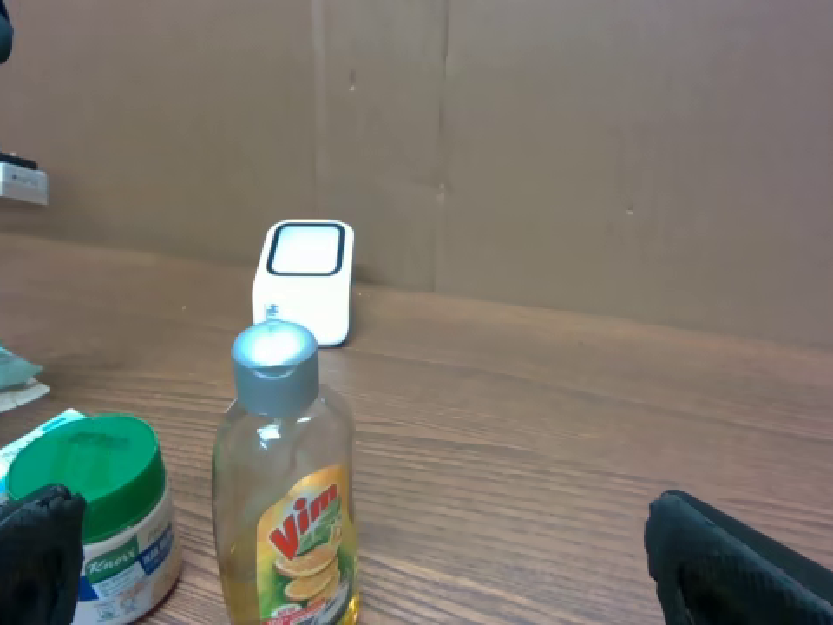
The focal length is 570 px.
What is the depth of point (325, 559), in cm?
23.0
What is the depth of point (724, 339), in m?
0.553
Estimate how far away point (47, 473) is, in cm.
25.2
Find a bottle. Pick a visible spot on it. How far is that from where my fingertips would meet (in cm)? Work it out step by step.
Where the fingertips would meet: at (377, 516), depth ≈ 9.5 cm
Bottle: at (285, 513), depth ≈ 21.1 cm
Forward = object depth − fingertip depth = 21.1 − 9.5 = 11.6 cm
Right of the fingertips ≈ -3.5 cm
Down from the fingertips ≈ 4.1 cm
Distance = √(forward² + right² + down²) = √(11.6² + (-3.5)² + 4.1²) = 12.8 cm
